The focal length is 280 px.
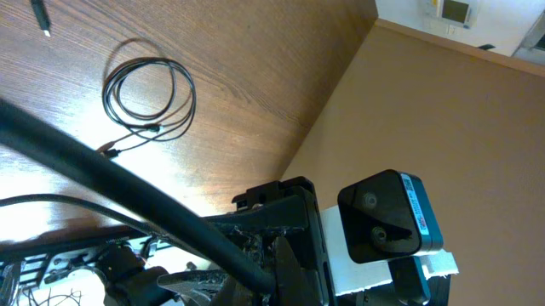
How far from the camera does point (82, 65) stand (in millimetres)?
321

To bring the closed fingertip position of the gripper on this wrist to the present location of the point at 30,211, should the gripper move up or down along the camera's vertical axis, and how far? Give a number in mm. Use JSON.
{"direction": "down", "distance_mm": 44}

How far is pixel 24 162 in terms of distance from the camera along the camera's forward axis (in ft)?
1.077

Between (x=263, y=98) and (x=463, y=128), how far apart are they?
551 millimetres

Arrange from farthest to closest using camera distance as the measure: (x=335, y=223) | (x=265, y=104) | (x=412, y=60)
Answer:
(x=412, y=60), (x=265, y=104), (x=335, y=223)

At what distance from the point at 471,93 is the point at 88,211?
3.030ft

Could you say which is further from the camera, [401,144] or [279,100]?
[401,144]

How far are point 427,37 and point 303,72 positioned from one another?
1.340 ft

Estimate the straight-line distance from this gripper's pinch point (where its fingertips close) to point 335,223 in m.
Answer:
0.093

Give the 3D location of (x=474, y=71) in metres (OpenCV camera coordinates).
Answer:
(0.551, -0.223, 0.747)

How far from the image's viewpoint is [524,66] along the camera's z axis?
2.280ft

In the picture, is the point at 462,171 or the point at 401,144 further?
the point at 401,144

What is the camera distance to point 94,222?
453 mm

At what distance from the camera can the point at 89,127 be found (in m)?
0.365

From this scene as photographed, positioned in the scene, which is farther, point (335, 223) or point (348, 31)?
point (348, 31)

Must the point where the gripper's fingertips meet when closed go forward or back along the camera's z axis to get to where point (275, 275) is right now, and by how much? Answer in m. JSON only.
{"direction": "back", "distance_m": 0.027}

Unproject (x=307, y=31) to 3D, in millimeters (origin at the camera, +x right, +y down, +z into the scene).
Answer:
(78, -276, 620)

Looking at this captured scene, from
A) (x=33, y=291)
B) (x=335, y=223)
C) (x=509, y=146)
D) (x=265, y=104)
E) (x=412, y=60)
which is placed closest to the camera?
(x=335, y=223)

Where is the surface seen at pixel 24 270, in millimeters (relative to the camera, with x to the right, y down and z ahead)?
(-344, 162, 379)

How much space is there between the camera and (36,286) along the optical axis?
0.405 meters

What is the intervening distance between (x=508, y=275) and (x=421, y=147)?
361mm

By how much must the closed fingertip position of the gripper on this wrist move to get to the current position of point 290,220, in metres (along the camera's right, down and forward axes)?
(0.011, 0.004, 0.058)

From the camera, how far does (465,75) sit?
2.481ft

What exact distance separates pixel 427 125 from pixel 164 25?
720 millimetres

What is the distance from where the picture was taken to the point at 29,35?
0.272 meters

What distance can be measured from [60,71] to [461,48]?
2.971 feet

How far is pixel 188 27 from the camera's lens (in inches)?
15.61
